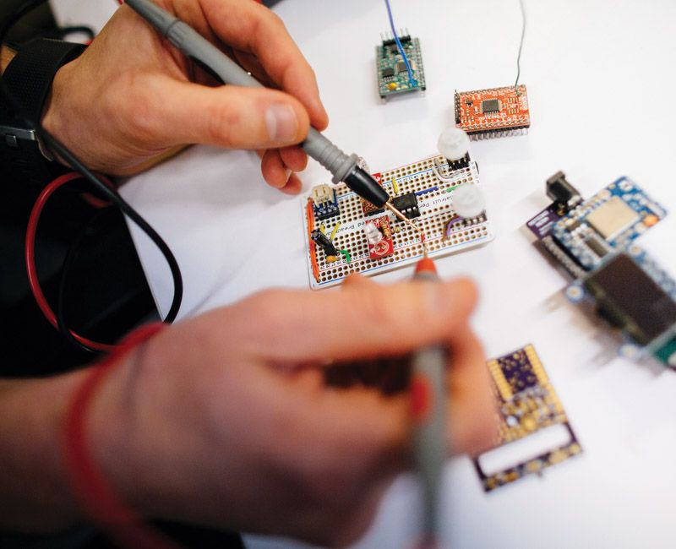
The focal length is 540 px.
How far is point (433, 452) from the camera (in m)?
0.132
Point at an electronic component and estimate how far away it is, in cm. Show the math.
Location: (400, 232)
Edge pixels: (306, 256), (480, 187)
Apparent size = sqrt((480 - 306)^2 + (256 - 187)^2) = 187 px
Physical size ≈ 7.8 cm
Depth = focal length * physical size / apparent size = 540 * 7.8 / 187 = 22.5 cm
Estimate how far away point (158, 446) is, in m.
0.154
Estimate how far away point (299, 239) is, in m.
0.235
